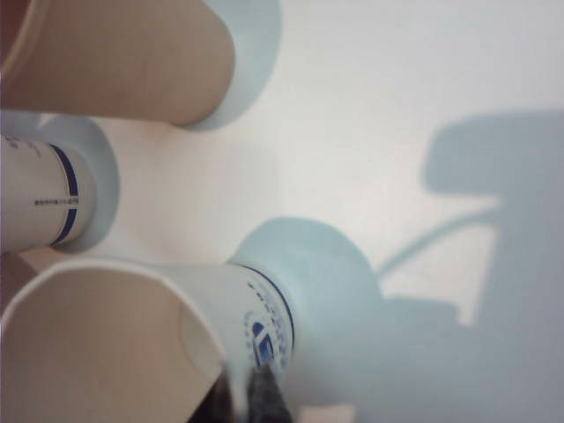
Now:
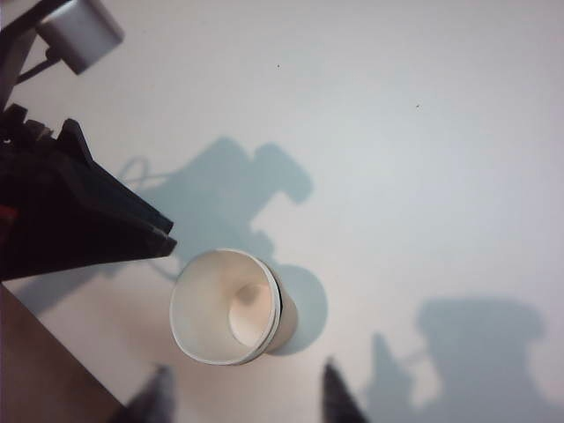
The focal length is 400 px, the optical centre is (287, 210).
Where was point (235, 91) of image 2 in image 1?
out of view
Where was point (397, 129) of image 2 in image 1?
out of view
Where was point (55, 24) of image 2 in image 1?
moved
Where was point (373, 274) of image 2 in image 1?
out of view
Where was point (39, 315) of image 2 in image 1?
out of view
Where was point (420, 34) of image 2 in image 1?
out of view
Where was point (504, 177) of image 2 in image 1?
out of view
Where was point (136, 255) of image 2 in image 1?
moved
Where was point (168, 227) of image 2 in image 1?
moved
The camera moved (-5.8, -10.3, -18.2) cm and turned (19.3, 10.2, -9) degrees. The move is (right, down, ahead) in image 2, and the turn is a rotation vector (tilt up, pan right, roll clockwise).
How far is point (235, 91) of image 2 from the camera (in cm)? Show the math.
Same point in image 1: out of view, so can't triangulate
Estimated depth ≈ 47.0 cm
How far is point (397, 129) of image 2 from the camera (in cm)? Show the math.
Same point in image 1: out of view, so can't triangulate
Estimated depth ≈ 40.1 cm
